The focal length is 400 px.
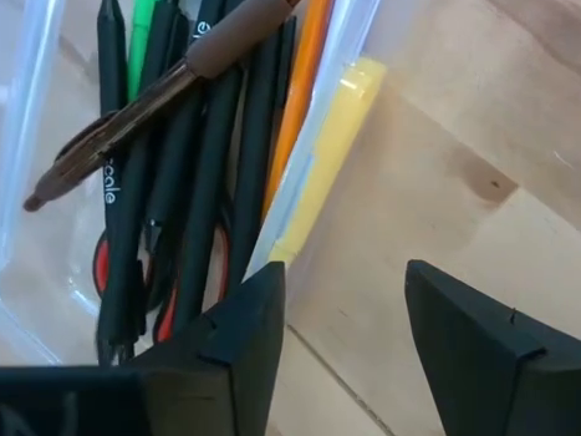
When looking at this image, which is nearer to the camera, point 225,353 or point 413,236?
point 225,353

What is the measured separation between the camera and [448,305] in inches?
3.15

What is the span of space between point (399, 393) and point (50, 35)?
23.1 centimetres

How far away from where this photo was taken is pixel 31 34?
0.217 metres

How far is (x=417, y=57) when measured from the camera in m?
0.122

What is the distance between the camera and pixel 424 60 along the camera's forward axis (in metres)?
0.121

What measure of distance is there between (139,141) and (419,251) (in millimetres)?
105

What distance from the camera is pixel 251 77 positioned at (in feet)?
0.450

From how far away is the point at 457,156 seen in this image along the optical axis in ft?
0.388

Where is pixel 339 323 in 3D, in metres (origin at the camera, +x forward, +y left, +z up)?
(0.141, -0.017, -0.037)

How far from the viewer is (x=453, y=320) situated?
78 mm

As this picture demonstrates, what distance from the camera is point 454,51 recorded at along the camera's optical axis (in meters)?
0.117

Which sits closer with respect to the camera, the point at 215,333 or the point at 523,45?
the point at 215,333

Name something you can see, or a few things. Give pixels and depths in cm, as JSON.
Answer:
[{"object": "orange pencil", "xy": [292, 104], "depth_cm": 13.3}, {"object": "yellow pencil", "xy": [324, 141], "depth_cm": 12.9}, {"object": "school supplies", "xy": [185, 153], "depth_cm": 14.6}, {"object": "green marker", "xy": [143, 16], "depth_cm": 15.5}]

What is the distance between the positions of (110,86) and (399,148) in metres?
0.111

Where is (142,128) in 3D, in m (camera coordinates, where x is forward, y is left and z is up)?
(0.147, 0.053, 0.032)

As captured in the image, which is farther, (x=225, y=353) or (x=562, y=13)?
(x=562, y=13)

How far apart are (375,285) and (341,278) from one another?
1.2 cm
